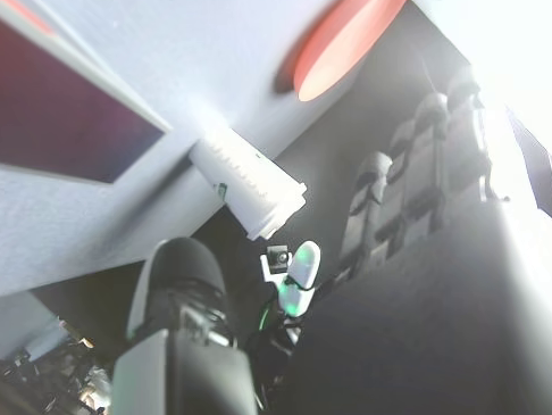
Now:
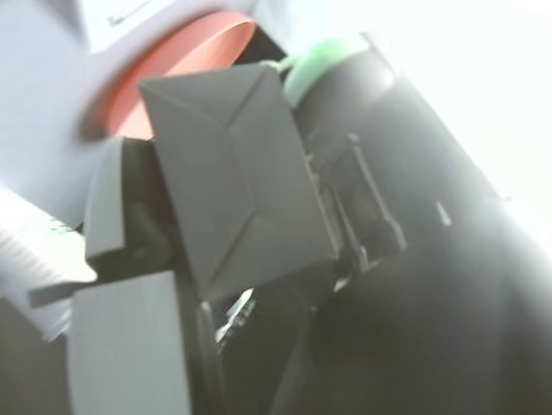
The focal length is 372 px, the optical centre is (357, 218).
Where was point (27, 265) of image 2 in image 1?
[240, 178]
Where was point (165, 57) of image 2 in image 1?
[345, 9]
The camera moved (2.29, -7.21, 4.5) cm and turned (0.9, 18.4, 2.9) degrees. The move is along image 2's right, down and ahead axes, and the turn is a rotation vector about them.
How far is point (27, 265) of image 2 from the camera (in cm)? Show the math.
In image 1: (240, 178)
Lens distortion: small
Without the rotation = (240, 178) rotated by (-0.9, -18.4, -2.9) degrees = (86, 188)
Shift in y = 188 - 265 = -77 px
Pixels from centre = 188 - 218 = -30 px
Depth = (focal length * move down - pixels from centre * move ahead) / shift = (372 * (-7.21) - (-30) * 4.5) / (-77) = (-2682.12 - (-135)) / (-77) = -2547.12 / (-77) = 33.1 cm
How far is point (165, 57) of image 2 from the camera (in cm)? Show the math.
In image 1: (345, 9)
Lens distortion: small
Without the rotation = (345, 9) rotated by (-0.9, -18.4, -2.9) degrees = (209, 6)
Shift in y = 6 - 57 = -51 px
Pixels from centre = 6 - 218 = -212 px
Depth = (focal length * move down - pixels from centre * move ahead) / shift = (372 * (-7.21) - (-212) * 4.5) / (-51) = (-2682.12 - (-954)) / (-51) = -1728.12 / (-51) = 33.9 cm
